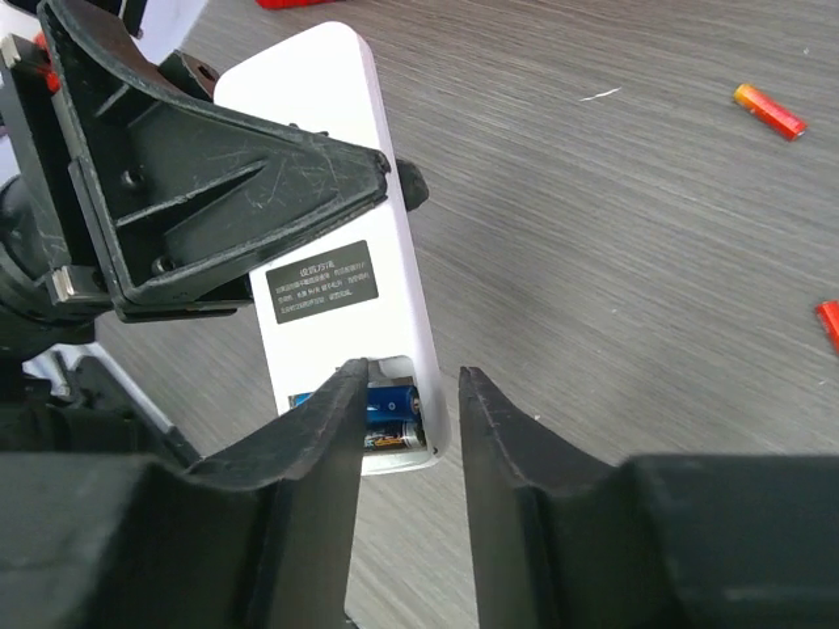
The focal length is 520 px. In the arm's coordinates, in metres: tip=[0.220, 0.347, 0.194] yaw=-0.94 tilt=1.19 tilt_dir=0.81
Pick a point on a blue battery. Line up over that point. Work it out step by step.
Blue battery: pixel (390, 405)
Going straight down, the gripper lands at: (411, 375)
Gap right in the image: about -0.004 m
Gap up in the image: about -0.009 m
Image right, in the arm's axes = (cos(yaw), sin(yaw)) = (cos(-0.94), sin(-0.94)) = (0.590, -0.808)
Image up, in the arm's axes = (-sin(yaw), cos(yaw)) = (0.808, 0.590)
Move = gap right * image right + gap up * image up = -0.004 * (0.590, -0.808) + (-0.009) * (0.808, 0.590) = (-0.010, -0.002) m
Goal = tip + move = (0.220, 0.347) + (-0.010, -0.002) = (0.210, 0.345) m
Distance to move = sqrt((-0.010)^2 + (-0.002)^2) = 0.010 m
Lined up to begin with (within 0.02 m)? 0.010 < 0.02, so yes
